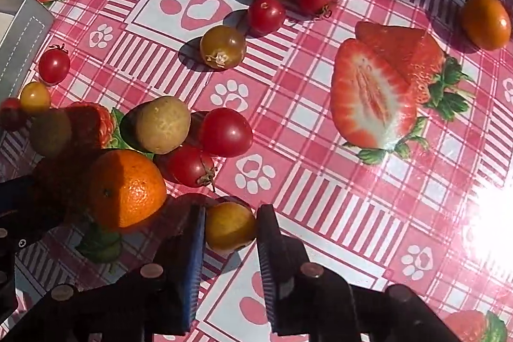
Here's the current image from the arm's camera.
Determine which object is narrower in real life: the red cherry tomato at (x=224, y=131) or the small orange fruit at (x=125, y=188).
[1] the red cherry tomato [2] the small orange fruit
=> 1
The small orange fruit at (x=125, y=188) doesn't move. Which way, right or left, does the red cherry tomato at (x=224, y=131) need to travel in the image to reach it?
[1] right [2] left
=> 2
Judging by the image, which way, down or up, should the small orange fruit at (x=125, y=188) go to reach the red cherry tomato at (x=224, y=131)?
[1] up [2] down
=> 1
